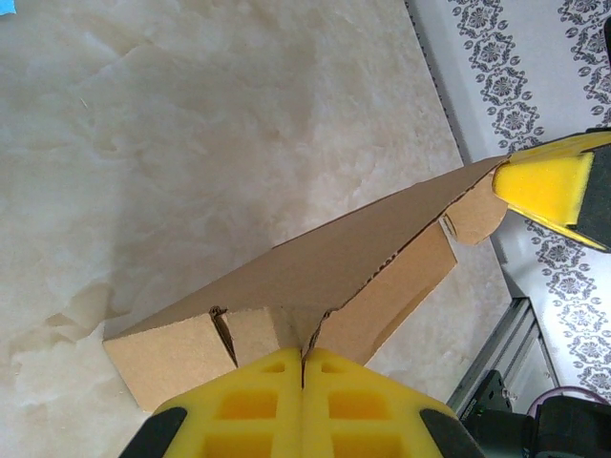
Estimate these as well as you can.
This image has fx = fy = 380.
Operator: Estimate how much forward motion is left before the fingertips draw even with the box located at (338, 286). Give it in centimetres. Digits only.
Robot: 1.4
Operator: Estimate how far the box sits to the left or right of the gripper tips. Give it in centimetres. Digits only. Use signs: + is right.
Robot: 0.9
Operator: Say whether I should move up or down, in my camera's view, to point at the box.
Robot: up
